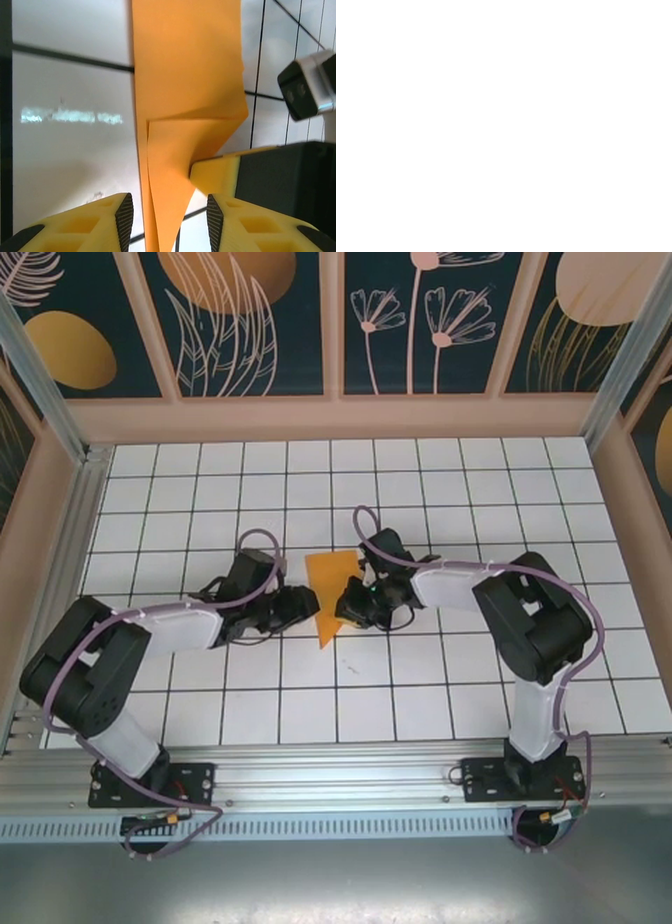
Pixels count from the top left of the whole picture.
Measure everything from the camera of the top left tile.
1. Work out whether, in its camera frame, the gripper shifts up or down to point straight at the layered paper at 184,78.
Up
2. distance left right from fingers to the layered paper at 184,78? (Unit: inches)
0.4 inches to the right
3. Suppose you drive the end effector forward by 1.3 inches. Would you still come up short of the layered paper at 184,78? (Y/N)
Y
